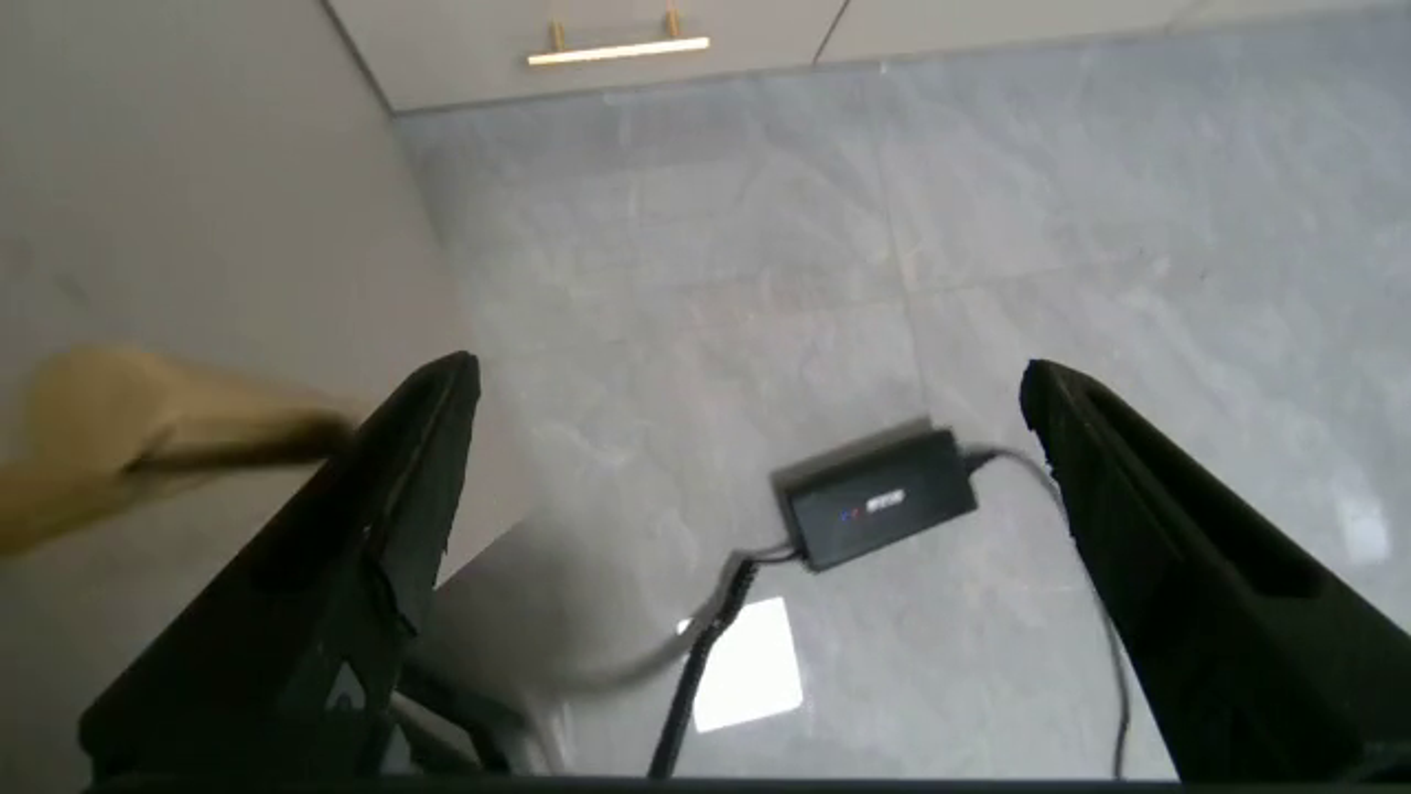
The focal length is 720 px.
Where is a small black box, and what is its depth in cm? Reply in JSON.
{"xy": [894, 492], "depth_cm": 76.4}
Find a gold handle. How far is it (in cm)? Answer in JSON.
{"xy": [673, 45], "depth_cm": 62.0}
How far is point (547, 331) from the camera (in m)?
0.783
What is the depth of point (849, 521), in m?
0.758
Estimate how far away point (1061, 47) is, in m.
0.837
